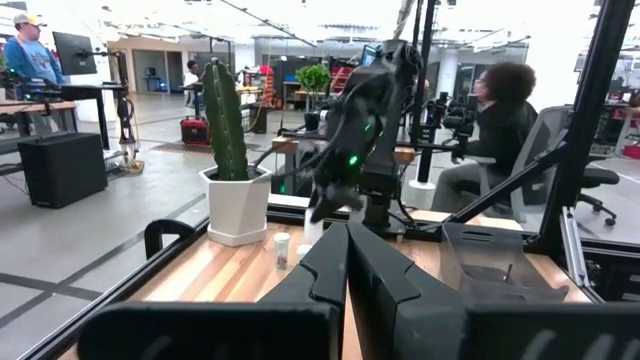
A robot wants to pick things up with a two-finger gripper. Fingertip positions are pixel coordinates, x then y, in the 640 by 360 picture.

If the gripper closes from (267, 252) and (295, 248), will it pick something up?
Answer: Yes

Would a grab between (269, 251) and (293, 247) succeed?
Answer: Yes

